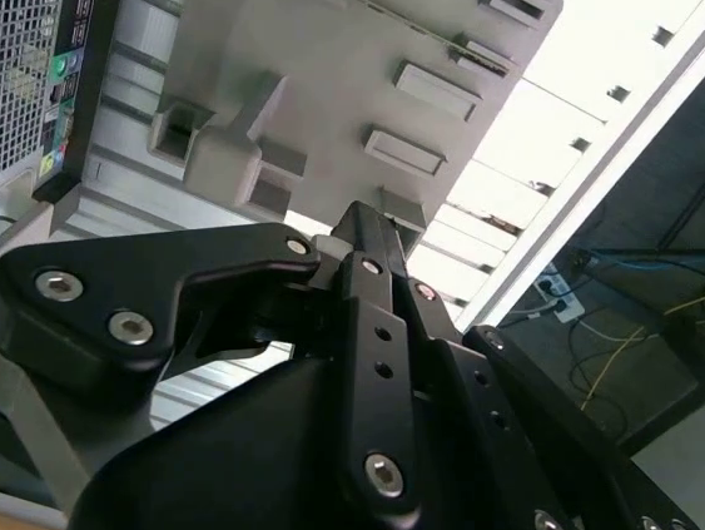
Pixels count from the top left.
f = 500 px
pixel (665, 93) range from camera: 341 millimeters
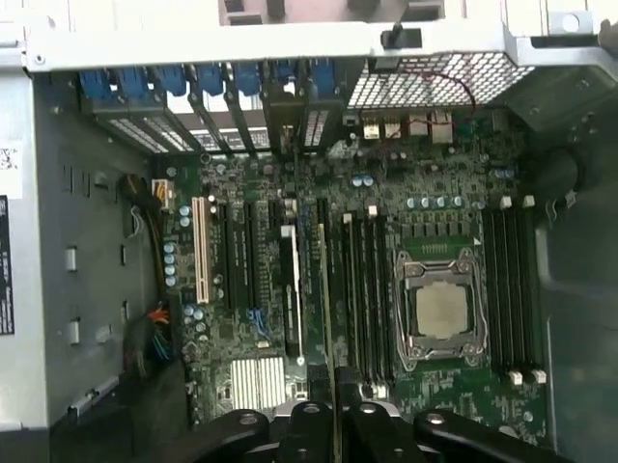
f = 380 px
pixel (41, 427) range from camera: 174 millimeters
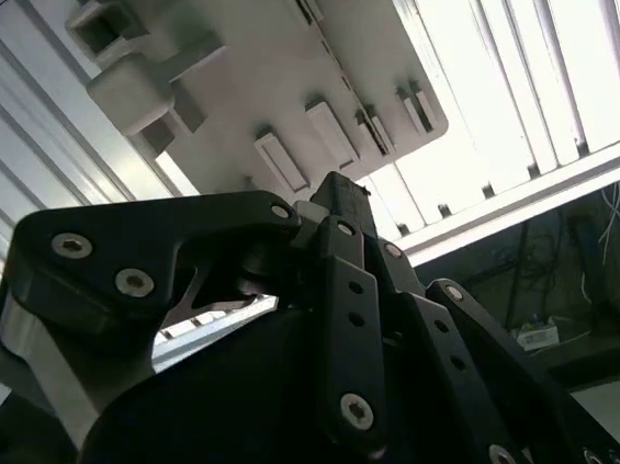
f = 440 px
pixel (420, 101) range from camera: 304 millimeters
